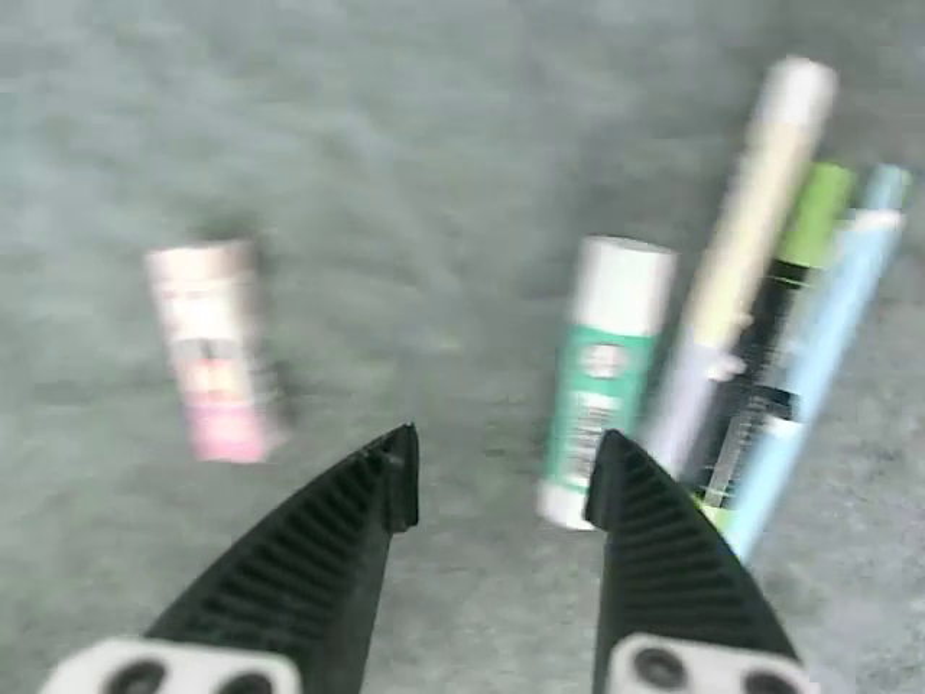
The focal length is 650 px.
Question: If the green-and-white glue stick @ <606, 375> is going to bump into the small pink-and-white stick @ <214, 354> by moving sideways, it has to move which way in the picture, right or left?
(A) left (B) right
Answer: A

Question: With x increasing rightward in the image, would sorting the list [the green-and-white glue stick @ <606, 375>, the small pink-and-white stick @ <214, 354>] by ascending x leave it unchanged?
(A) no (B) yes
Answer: A

